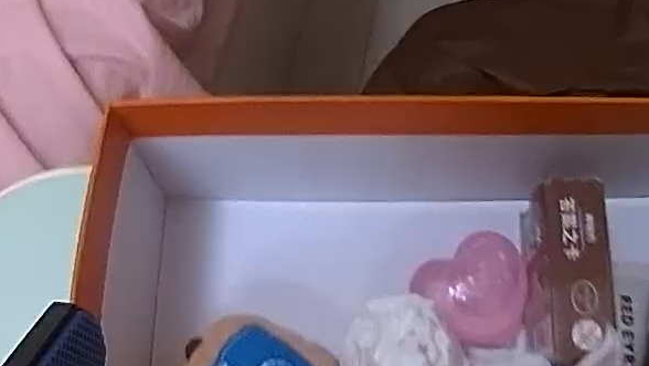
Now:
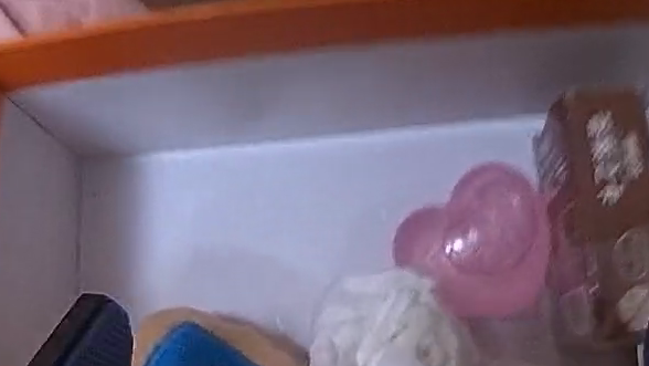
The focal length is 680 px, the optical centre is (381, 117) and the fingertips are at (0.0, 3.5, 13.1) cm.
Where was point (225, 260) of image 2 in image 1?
[276, 284]
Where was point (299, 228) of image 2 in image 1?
[334, 266]
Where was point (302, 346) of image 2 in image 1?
[332, 353]
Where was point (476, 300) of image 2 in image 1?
[470, 330]
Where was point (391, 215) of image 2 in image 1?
[407, 262]
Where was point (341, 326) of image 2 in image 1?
[364, 332]
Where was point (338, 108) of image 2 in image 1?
[373, 180]
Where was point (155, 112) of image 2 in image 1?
[234, 168]
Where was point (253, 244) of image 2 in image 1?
[299, 275]
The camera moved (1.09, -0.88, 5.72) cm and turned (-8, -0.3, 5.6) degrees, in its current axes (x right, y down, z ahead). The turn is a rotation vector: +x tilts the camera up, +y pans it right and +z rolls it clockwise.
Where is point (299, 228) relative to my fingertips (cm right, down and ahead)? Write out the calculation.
In image 1: (334, 266)
Lens distortion: small
Corrected for the turn = (334, 266) rotated by (8, 0.3, -5.6) degrees = (348, 173)
Parallax in y = 173 − 228 = -55 px
Pixels from centre = 173 − 117 = 56 px
Depth = (focal length × move down − pixels from centre × move ahead) / parallax = (680 × (-0.88) − 56 × 5.72) / (-55) = (-598.4 − 320.32) / (-55) = -918.72 / (-55) = 16.7 cm
Right of the camera = (x − centre x) × depth / focal length = (299 − 381) × 16.7 / 680 = -2.0 cm
Down from the camera = (y − centre y) × depth / focal length = (228 − 117) × 16.7 / 680 = 2.7 cm
Offset = (right, down, depth) − fingertips = (-2.0, 2.7, 16.7) − (0.0, 3.5, 13.1) = (-2.0, -0.8, 3.6) cm
Would the fingertips close on that exact spot? no
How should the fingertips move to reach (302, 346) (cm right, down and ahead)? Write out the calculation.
In image 1: (332, 353)
Lens distortion: small
Corrected for the turn = (332, 353) rotated by (8, 0.3, -5.6) degrees = (355, 254)
Parallax in y = 254 − 346 = -92 px
Pixels from centre = 254 − 117 = 137 px
Depth = (focal length × move down − pixels from centre × move ahead) / parallax = (680 × (-0.88) − 137 × 5.72) / (-92) = (-598.4 − 783.64) / (-92) = -1382.04 / (-92) = 15.0 cm
Right of the camera ≈ -1.8 cm
Down from the camera ≈ 5.3 cm
Offset = (right, down, depth) − fingertips = (-1.8, 5.3, 15.0) − (0.0, 3.5, 13.1) = (-1.8, 1.8, 1.9) cm
Would the fingertips close on that exact spot? no
